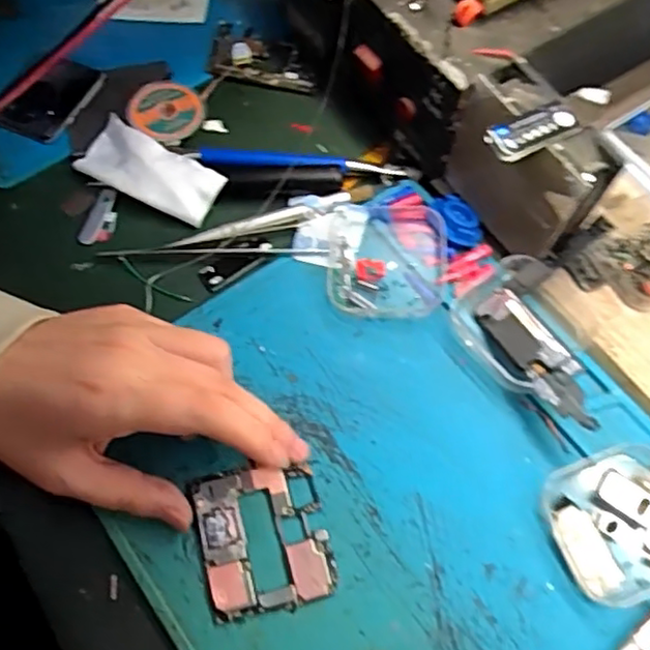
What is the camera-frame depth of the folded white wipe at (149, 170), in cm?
40.6
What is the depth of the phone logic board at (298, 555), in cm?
32.5
